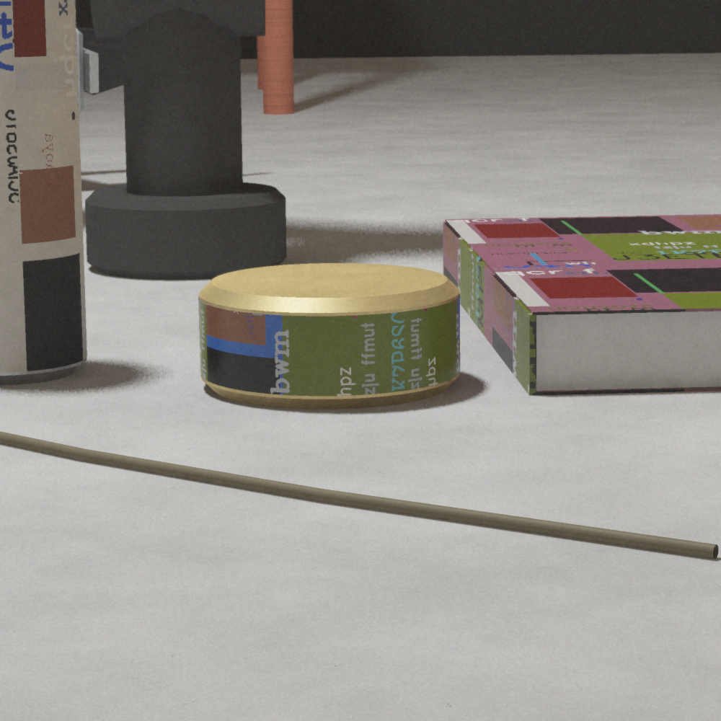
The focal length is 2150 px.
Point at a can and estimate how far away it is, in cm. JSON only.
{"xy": [329, 335], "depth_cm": 65.9}
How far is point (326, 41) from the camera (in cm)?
304.0
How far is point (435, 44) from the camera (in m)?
3.049
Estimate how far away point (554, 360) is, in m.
0.685
